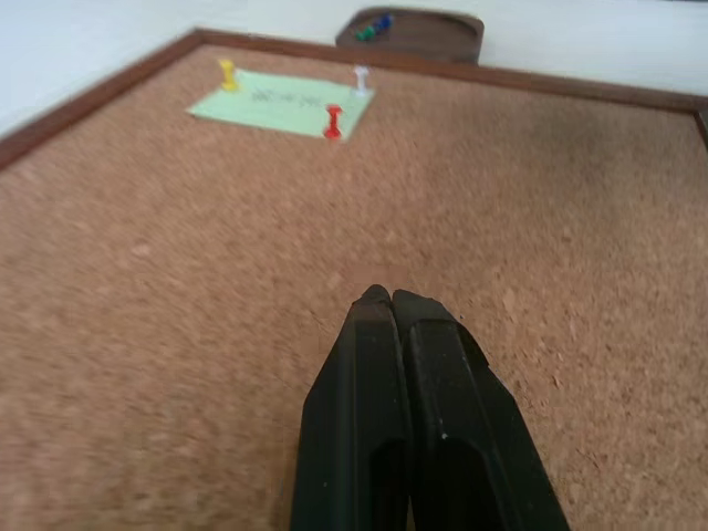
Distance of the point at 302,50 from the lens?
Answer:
0.246m
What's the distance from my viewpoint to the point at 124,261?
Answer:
0.130m
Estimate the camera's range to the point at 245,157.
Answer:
0.170m
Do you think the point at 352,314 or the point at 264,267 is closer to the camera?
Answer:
the point at 352,314
